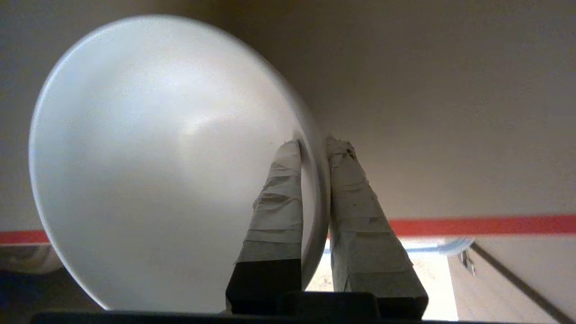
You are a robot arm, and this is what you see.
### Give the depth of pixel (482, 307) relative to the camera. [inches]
The camera is 15.8 inches from pixel (482, 307).

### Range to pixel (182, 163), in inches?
That's 6.4 inches.

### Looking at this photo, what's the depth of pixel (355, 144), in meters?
Maybe 0.150 meters.

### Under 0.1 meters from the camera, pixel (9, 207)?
No

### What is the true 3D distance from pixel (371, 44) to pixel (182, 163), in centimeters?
Estimated: 11.9 centimeters.

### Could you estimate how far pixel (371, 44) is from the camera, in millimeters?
Somewhere near 145 millimeters.

